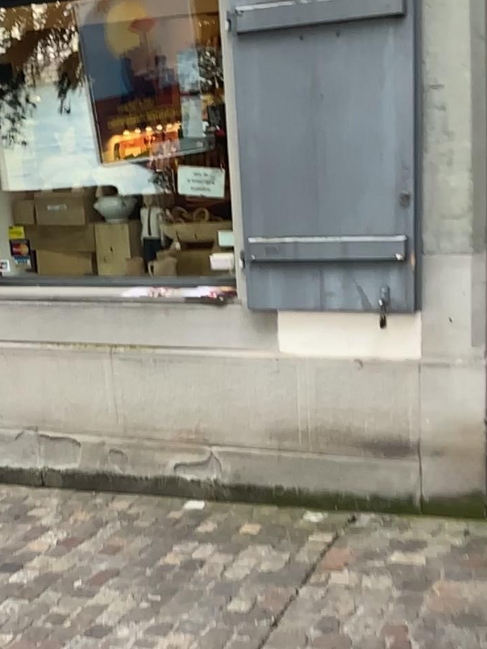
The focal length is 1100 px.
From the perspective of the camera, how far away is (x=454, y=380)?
4.06 m

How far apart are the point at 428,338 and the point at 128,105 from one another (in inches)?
63.5

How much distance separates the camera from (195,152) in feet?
14.9

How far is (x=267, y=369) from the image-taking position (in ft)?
14.1

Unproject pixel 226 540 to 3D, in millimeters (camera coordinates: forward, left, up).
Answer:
(4001, 60, -792)

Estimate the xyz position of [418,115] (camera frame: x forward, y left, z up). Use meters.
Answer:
(3.83, -0.58, 0.69)

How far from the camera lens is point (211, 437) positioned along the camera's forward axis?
14.6 ft

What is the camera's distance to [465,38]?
376 centimetres

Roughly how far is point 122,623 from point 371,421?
1.30 metres

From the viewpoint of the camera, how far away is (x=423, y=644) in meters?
3.11

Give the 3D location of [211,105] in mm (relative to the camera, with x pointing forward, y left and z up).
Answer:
(4400, 131, 846)

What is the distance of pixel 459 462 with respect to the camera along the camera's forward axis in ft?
13.5

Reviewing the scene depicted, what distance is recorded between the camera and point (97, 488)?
4.60 m

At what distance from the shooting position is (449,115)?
3.82m

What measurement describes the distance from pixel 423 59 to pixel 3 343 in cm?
211
